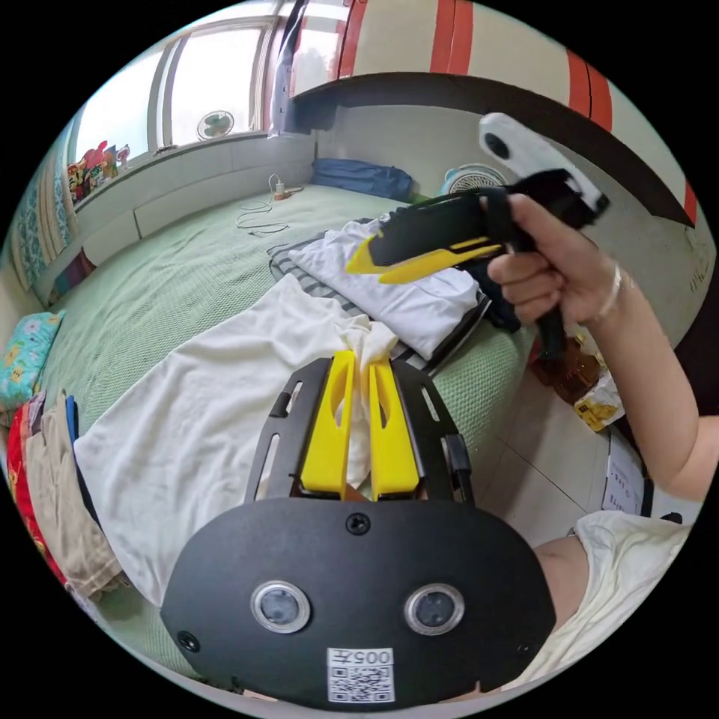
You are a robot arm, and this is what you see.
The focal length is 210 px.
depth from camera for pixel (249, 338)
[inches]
13.5 in
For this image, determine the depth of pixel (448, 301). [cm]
34.8 cm
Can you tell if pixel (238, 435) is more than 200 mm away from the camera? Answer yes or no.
yes
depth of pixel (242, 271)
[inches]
18.1 in
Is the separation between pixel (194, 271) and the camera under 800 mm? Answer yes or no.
yes
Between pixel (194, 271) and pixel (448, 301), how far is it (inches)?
26.9 in
